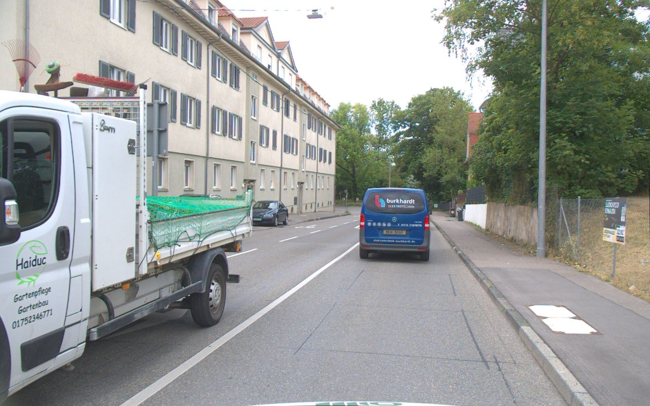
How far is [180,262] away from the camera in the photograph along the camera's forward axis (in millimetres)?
6000

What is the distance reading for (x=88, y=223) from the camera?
3937 mm

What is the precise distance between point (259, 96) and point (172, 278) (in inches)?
1313

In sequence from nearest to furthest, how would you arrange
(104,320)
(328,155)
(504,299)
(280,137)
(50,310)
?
(50,310) → (104,320) → (504,299) → (280,137) → (328,155)

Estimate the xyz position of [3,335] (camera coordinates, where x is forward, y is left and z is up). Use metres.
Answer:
(3.12, 1.86, -0.74)

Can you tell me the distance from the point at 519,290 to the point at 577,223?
8186 millimetres

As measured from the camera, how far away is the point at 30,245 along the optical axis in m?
3.38

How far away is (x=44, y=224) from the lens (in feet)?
11.4

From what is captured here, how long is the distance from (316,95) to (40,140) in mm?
59131

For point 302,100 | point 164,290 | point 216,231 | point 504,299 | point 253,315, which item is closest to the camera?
point 164,290

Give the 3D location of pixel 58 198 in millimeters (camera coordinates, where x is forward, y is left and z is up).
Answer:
(3755, 1872, 10)

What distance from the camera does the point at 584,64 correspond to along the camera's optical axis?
50.0 ft

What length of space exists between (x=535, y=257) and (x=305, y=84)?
142 feet

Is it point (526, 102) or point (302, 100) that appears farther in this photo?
point (302, 100)

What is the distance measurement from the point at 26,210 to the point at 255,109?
1372 inches

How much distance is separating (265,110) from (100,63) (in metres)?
21.1

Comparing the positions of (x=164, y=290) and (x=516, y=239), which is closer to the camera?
(x=164, y=290)

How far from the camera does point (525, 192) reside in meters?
20.1

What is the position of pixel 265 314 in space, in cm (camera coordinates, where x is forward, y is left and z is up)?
(731, 86, -146)

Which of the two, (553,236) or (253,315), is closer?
(253,315)

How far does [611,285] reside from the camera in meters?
9.64

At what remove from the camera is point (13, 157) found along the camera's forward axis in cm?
362

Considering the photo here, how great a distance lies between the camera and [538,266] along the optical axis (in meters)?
12.5
